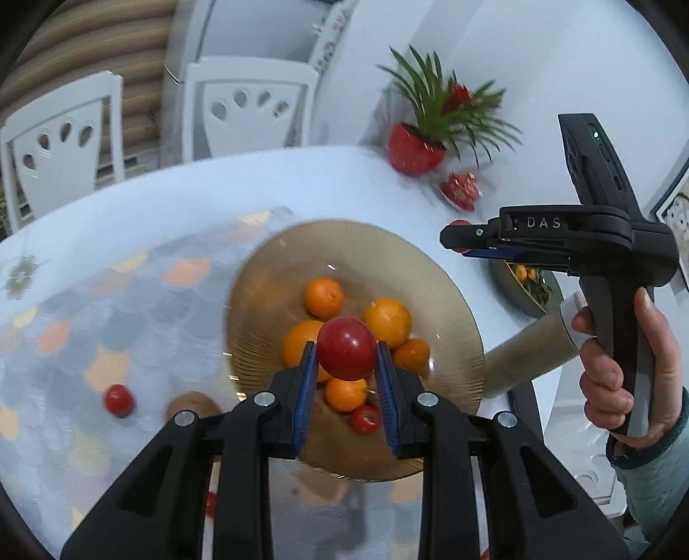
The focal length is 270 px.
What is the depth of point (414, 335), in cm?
32.6
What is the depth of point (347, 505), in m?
0.189
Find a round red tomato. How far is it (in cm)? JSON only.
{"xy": [345, 346], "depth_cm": 11.0}
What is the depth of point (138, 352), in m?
0.196
